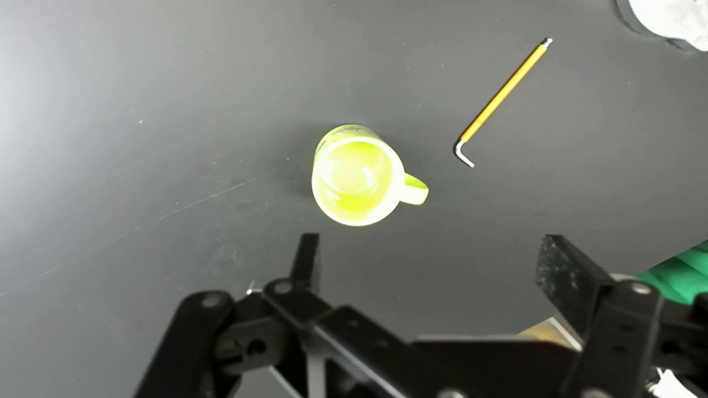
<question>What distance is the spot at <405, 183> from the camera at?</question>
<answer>40.4 centimeters</answer>
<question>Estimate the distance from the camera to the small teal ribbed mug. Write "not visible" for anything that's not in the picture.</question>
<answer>not visible</answer>
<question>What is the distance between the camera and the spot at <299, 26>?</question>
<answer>41.9 centimeters</answer>
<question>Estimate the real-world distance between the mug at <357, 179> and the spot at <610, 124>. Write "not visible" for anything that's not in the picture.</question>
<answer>31.5 centimeters</answer>
